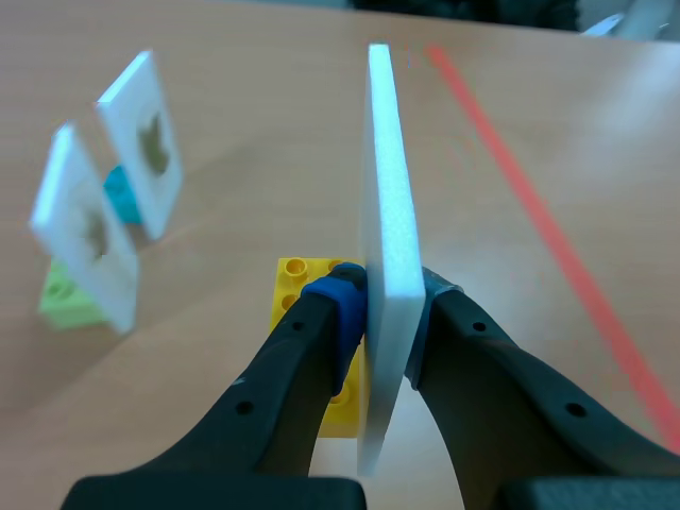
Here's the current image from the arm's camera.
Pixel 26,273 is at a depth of twenty-three centimetres.
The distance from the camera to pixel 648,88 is forty-seven centimetres.
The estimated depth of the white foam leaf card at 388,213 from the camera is nine centimetres.
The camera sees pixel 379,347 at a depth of nine centimetres.
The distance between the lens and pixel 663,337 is twenty-six centimetres.
